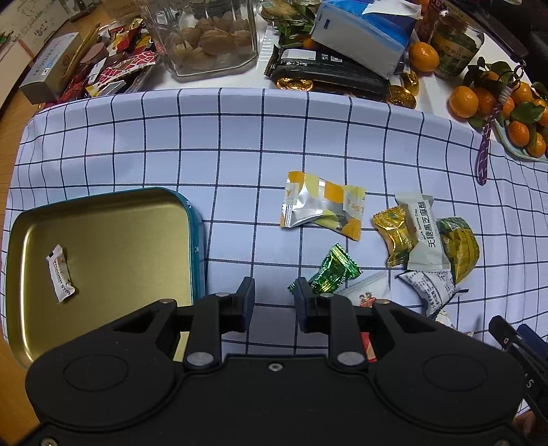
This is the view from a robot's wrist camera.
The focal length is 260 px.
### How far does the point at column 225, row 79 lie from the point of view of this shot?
roughly 275 millimetres

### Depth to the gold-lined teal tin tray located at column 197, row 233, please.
roughly 199 millimetres

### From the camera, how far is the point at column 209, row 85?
roughly 275 millimetres

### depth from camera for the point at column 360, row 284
roughly 208 millimetres

